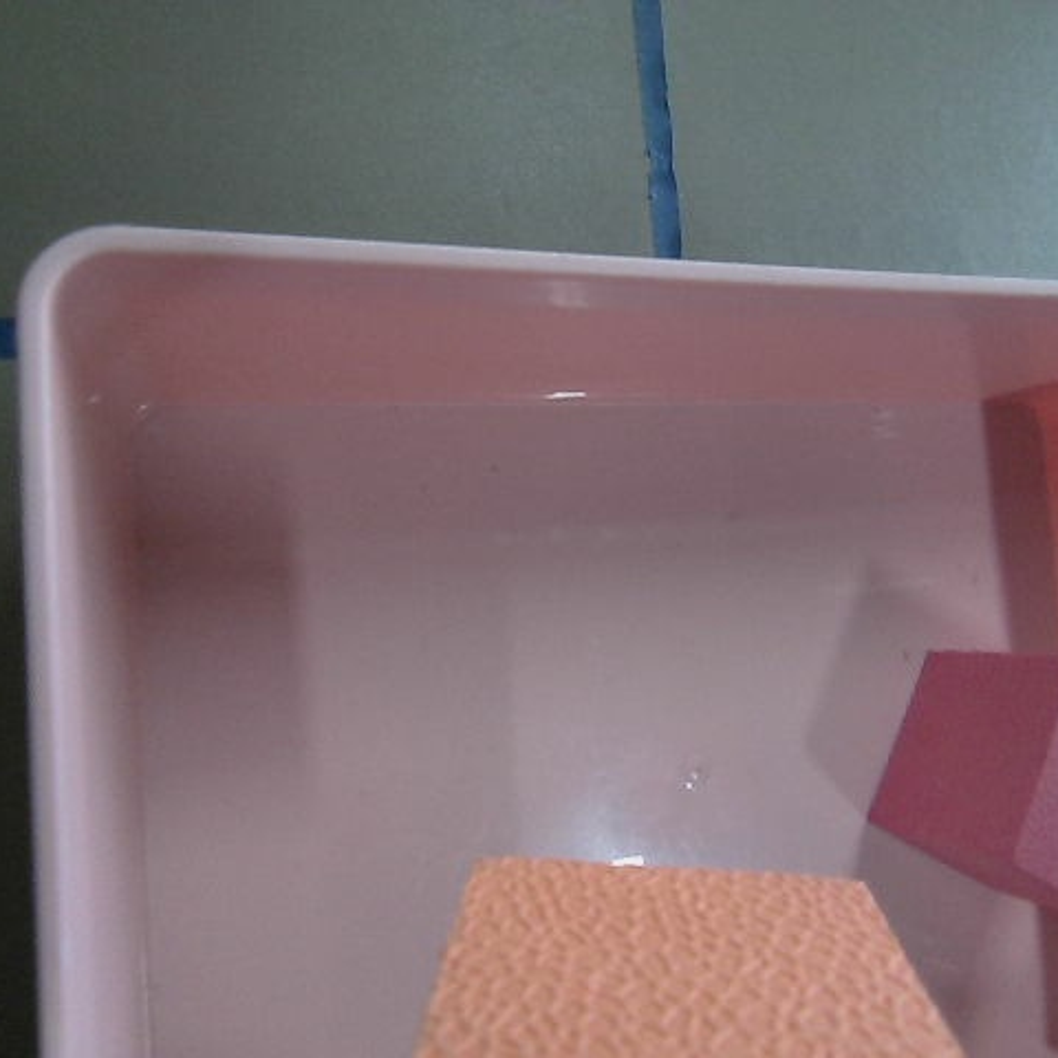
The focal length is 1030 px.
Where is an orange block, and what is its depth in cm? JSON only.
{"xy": [571, 957], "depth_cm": 10.3}
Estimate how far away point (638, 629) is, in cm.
30.7
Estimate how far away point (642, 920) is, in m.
0.109
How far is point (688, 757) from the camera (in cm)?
30.9
